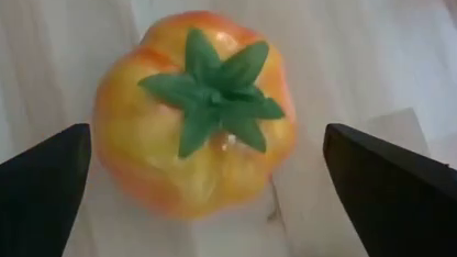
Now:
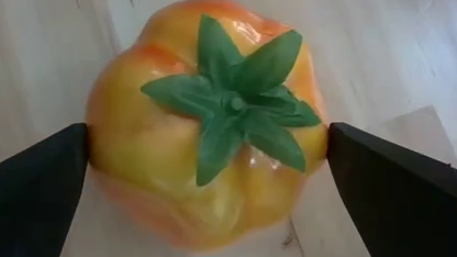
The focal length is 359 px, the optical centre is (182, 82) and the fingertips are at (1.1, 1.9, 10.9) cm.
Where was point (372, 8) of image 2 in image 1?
[364, 18]
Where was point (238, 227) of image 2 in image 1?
[213, 199]
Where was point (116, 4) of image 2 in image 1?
[137, 1]
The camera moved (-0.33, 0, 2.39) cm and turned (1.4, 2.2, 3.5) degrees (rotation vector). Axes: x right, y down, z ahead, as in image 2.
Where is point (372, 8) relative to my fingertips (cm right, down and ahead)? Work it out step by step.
Match in image 1: (364, 18)
Lens distortion: small
Corrected for the turn = (364, 18) rotated by (-1.4, -2.2, -3.5) degrees = (342, 18)
Shift in x = 342 - 372 = -30 px
Pixels from centre = 342 - 182 = 160 px
Depth = (focal length × move right - pixels from centre × move ahead) / shift = (359 × (-0.33) - 160 × 2.39) / (-30) = (-118.47 - 382.4) / (-30) = -500.87 / (-30) = 16.7 cm
Right of the camera ≈ 9.0 cm
Down from the camera ≈ -3.5 cm
From the fingertips = (right, down, depth) - fingertips = (9.0, -3.5, 16.7) - (1.1, 1.9, 10.9) = (7.9, -5.4, 5.8) cm
Between the fingers? no
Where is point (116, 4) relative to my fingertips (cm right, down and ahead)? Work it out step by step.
Match in image 1: (137, 1)
Lens distortion: small, but the shift is too small to rely on once the turn is undone
Depth by eye ≈ 15.9 cm
Right of the camera = (x - centre x) × depth / focal length = (116 - 182) × 15.9 / 359 = -2.9 cm
Down from the camera = (y - centre y) × depth / focal length = (4 - 82) × 15.9 / 359 = -3.5 cm
From the fingertips = (right, down, depth) - fingertips = (-2.9, -3.5, 15.9) - (1.1, 1.9, 10.9) = (-4.0, -5.4, 5.0) cm
Between the fingers? no
